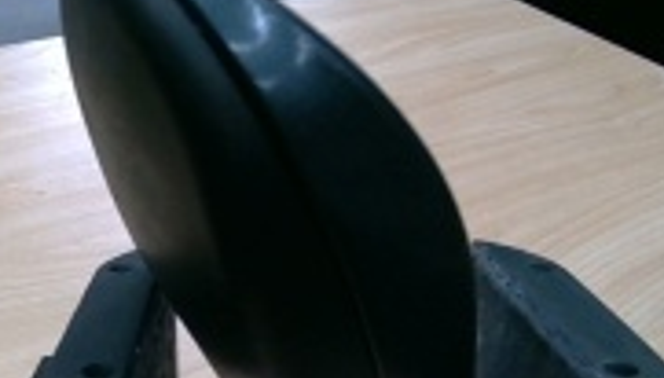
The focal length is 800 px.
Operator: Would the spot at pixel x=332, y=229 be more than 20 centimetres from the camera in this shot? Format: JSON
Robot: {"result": false}
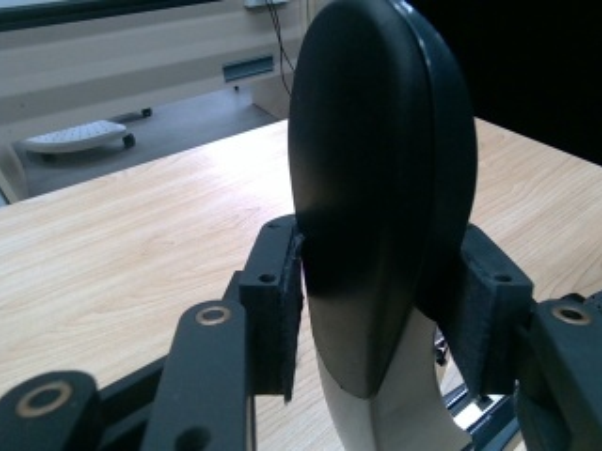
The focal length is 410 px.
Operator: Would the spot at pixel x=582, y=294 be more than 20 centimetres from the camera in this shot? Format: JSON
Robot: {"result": true}
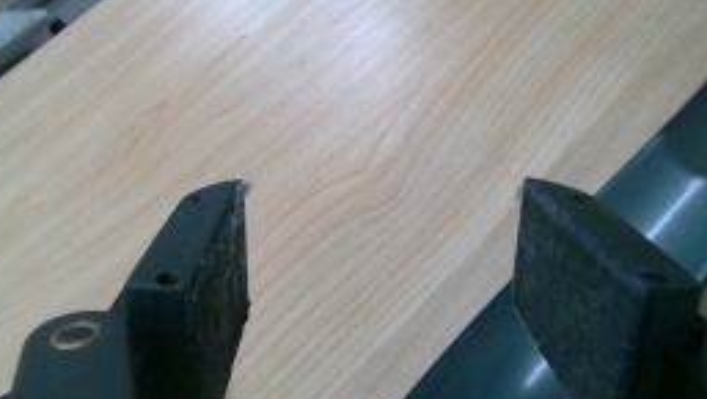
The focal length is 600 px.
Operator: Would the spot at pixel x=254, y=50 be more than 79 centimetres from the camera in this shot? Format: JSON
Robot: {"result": false}
